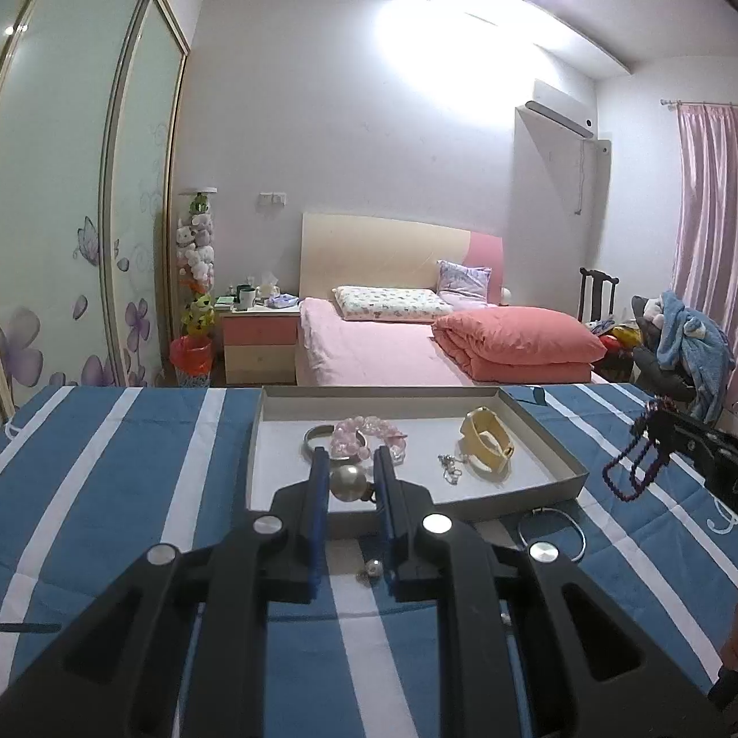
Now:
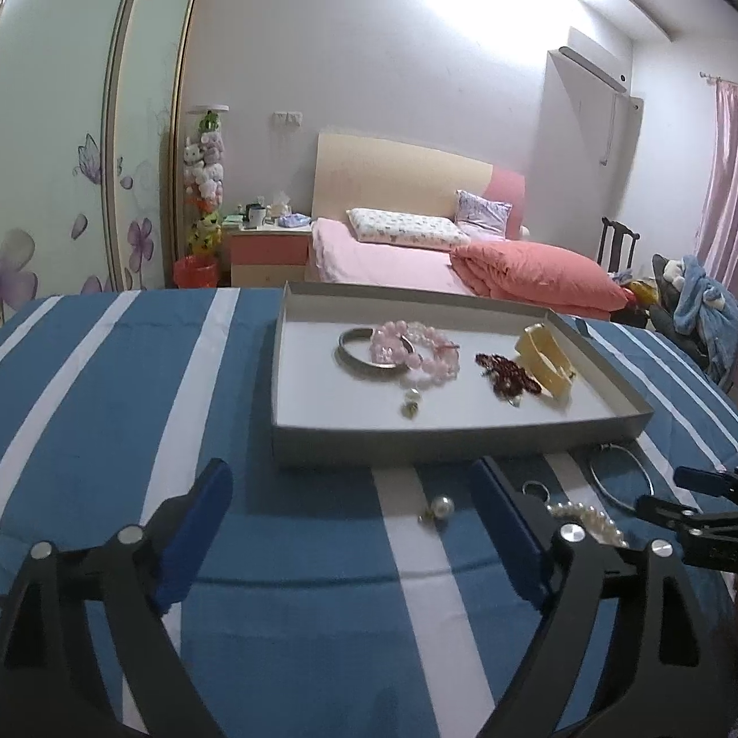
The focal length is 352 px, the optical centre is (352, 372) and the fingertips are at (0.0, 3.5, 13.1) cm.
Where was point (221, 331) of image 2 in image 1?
[211, 429]
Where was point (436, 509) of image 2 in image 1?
[368, 569]
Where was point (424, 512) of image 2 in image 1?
[361, 571]
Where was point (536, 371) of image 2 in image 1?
[476, 450]
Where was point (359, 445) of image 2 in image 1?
[313, 523]
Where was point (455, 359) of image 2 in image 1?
[403, 447]
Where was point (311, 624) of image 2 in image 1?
[269, 645]
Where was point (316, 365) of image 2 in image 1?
[285, 459]
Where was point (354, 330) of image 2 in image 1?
[318, 427]
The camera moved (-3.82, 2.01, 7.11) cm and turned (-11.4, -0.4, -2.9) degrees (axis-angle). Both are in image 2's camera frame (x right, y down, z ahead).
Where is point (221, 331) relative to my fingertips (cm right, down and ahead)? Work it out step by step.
Same point in image 1: (211, 429)
Lens distortion: too large to triangulate
Depth by eye ≈ 31.1 cm
Right of the camera ≈ -12.2 cm
Down from the camera ≈ -3.8 cm
Offset = (right, down, depth) - fingertips = (-12.2, -3.8, 31.1) - (0.0, 3.5, 13.1) = (-12.2, -7.3, 18.0) cm
Would closing now pinch that exact spot? no
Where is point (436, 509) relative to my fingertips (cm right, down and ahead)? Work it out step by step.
Same point in image 1: (368, 569)
Lens distortion: too large to triangulate
Depth by eye ≈ 17.6 cm
Right of the camera ≈ 4.5 cm
Down from the camera ≈ 7.4 cm
Offset = (right, down, depth) - fingertips = (4.5, 7.4, 17.6) - (0.0, 3.5, 13.1) = (4.5, 3.9, 4.5) cm
Would closing now pinch that exact spot? no
